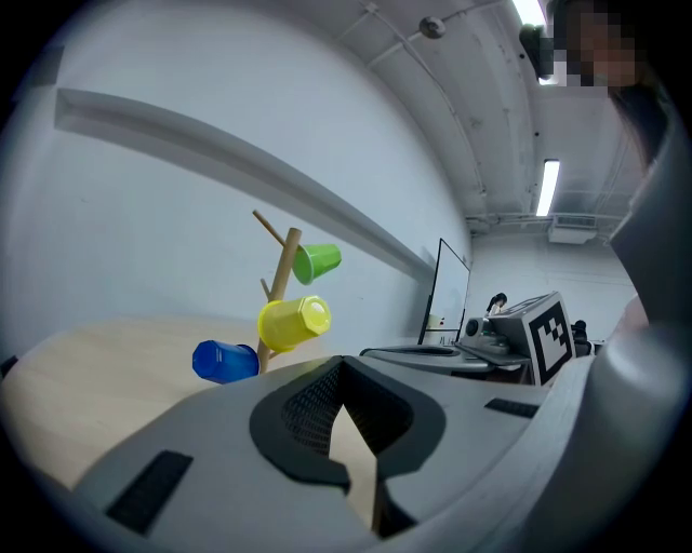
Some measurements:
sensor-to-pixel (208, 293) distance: 60.6 centimeters
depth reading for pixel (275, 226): 78.6 centimeters
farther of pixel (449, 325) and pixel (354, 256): pixel (449, 325)
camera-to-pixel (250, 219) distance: 70.6 centimeters
